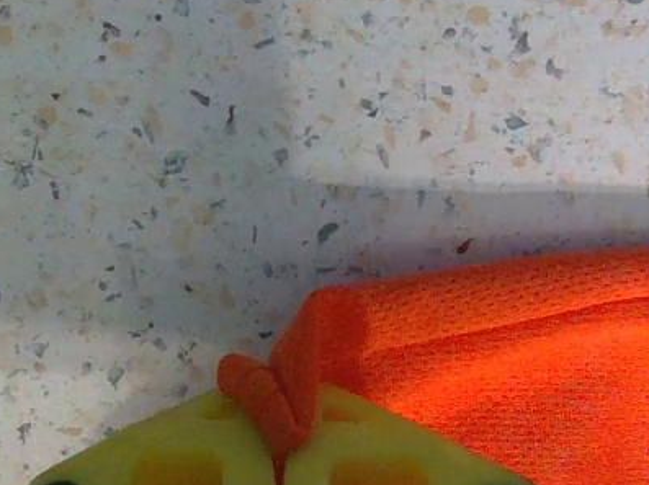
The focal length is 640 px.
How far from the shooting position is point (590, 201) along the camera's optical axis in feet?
0.369

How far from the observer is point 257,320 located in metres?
0.111

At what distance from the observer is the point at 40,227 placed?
0.344 ft

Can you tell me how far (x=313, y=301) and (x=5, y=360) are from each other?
0.180ft

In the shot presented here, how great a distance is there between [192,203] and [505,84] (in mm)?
57

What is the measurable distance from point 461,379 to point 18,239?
0.257 feet

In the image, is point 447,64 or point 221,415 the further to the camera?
point 447,64

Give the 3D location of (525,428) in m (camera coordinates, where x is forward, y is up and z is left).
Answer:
(0.114, -0.031, -0.034)

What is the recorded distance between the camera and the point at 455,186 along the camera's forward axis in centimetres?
11.0

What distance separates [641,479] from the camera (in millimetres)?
118

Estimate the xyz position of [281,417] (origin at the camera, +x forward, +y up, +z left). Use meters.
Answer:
(0.080, -0.021, 0.005)

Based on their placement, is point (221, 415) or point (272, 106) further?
point (272, 106)

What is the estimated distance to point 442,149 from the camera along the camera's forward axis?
0.357 feet

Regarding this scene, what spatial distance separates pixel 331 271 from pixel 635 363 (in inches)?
2.09

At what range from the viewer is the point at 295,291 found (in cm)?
11.1

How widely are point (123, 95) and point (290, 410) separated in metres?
0.058

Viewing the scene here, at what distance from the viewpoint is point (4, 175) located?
103mm

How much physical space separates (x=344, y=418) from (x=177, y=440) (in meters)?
0.021

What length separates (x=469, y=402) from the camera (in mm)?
113

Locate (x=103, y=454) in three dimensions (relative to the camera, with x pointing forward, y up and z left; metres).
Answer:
(0.070, -0.023, 0.024)
